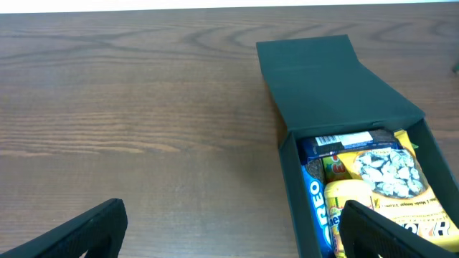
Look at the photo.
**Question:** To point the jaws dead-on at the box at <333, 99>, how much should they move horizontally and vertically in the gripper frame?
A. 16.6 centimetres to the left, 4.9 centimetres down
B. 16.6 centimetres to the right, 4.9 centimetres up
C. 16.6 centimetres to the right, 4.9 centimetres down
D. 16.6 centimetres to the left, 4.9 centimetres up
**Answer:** C

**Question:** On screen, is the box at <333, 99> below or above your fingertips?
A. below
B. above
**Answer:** B

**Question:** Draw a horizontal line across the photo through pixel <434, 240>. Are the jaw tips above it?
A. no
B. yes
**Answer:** B

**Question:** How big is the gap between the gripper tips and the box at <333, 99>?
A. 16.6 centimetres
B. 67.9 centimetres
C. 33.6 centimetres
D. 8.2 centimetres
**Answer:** C

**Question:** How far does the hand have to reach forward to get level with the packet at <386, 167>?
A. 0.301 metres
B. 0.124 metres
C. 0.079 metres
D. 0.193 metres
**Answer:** D

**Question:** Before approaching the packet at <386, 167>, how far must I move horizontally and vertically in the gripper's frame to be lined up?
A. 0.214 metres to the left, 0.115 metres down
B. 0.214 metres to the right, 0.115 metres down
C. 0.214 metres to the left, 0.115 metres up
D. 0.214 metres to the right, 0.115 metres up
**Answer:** B

